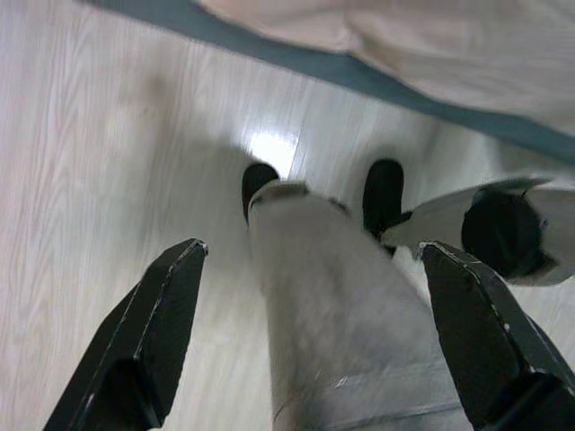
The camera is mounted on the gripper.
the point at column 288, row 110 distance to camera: 618 millimetres
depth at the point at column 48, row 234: 616 millimetres
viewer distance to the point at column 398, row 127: 642 millimetres
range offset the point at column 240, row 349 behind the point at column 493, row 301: 621 millimetres
